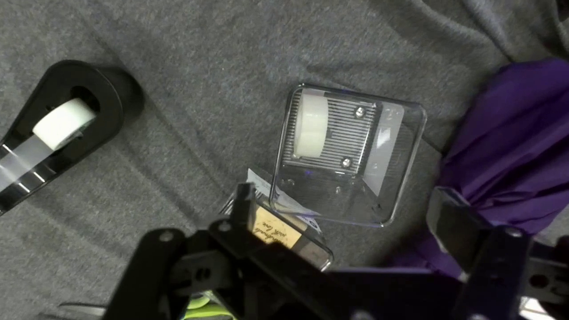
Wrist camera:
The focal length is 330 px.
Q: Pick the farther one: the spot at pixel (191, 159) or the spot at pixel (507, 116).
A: Probably the spot at pixel (191, 159).
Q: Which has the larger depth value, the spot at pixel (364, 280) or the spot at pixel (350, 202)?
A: The spot at pixel (350, 202), it's more distant.
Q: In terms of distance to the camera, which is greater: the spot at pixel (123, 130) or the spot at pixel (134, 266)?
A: The spot at pixel (123, 130) lies farther out.
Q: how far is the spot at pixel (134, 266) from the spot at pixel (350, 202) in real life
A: About 0.247 metres, straight-line.
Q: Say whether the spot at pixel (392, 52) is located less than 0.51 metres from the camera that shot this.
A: yes
